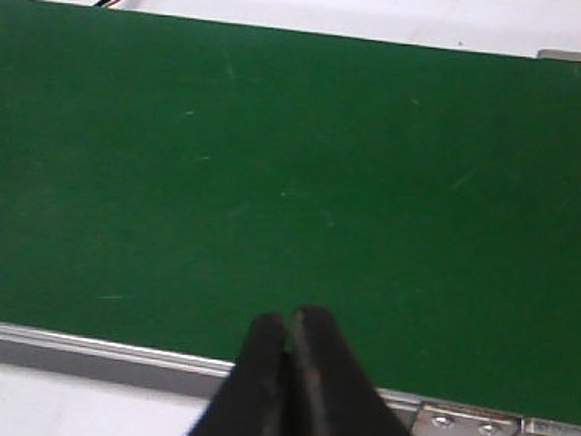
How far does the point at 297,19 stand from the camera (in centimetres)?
41.8

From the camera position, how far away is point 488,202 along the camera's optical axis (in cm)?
28.9

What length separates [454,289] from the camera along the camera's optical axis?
275 millimetres

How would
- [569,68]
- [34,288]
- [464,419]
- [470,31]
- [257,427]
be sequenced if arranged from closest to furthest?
[257,427]
[464,419]
[34,288]
[569,68]
[470,31]

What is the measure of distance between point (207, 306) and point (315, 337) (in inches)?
7.01

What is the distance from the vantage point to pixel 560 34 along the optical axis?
40.4 centimetres

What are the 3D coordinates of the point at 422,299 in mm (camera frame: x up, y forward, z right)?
(-29, 274, 48)

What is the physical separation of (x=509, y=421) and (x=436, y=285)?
5.1cm

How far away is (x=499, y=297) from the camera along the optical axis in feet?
0.897

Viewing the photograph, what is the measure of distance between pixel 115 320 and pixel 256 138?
3.54 inches

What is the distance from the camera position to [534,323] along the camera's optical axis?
0.882ft

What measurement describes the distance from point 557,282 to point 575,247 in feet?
0.053

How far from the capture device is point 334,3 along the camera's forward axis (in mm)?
421

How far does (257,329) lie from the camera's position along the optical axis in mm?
107

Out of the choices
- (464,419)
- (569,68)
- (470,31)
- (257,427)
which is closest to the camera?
(257,427)

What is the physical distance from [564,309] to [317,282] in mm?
88

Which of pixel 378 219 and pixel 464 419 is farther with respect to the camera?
pixel 378 219

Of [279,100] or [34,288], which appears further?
[279,100]

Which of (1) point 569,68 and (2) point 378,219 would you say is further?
(1) point 569,68

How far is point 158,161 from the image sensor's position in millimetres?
304

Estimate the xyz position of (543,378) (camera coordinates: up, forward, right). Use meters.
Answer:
(-0.054, 0.261, 0.086)

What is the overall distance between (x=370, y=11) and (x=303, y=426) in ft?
1.183

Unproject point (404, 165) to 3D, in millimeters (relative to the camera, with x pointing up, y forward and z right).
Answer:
(21, 297, 45)
